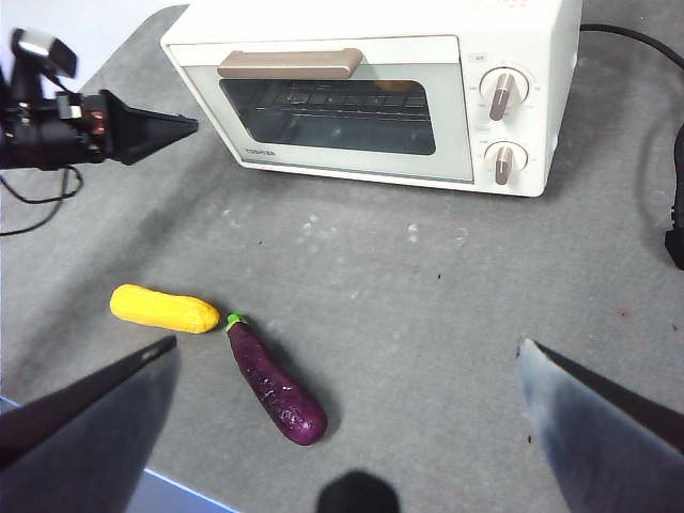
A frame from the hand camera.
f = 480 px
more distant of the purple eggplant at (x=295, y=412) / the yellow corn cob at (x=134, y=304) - The yellow corn cob.
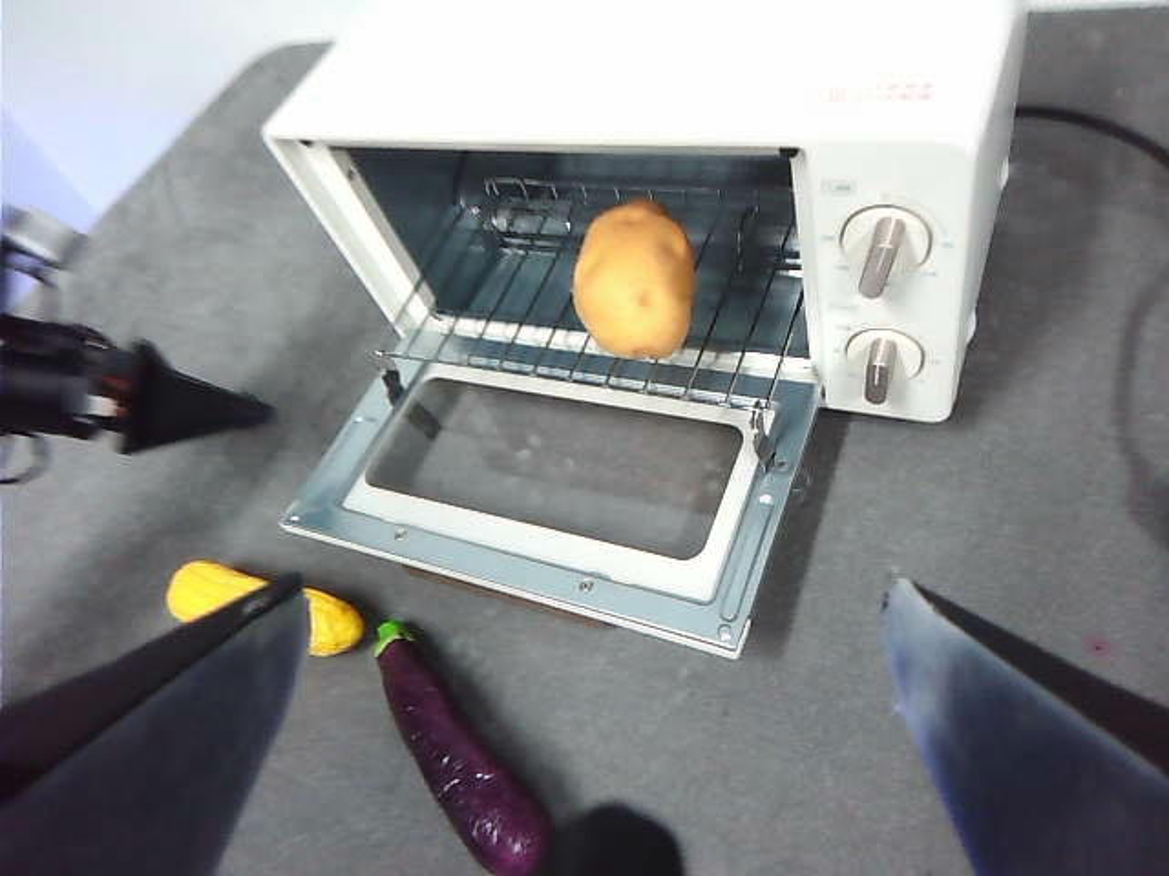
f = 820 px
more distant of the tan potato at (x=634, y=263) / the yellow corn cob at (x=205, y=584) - The yellow corn cob.
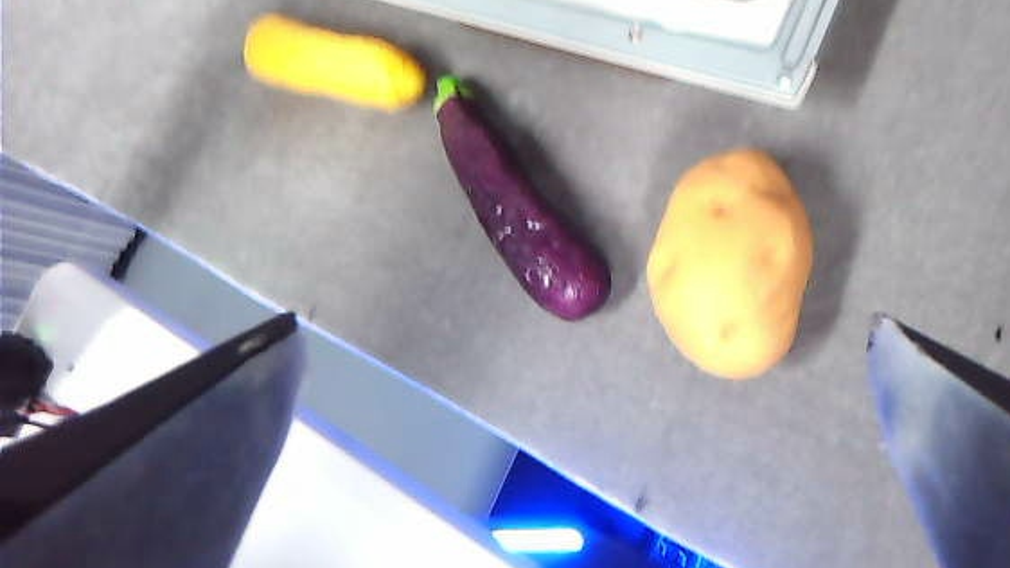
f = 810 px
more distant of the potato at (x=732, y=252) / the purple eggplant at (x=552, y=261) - The purple eggplant.
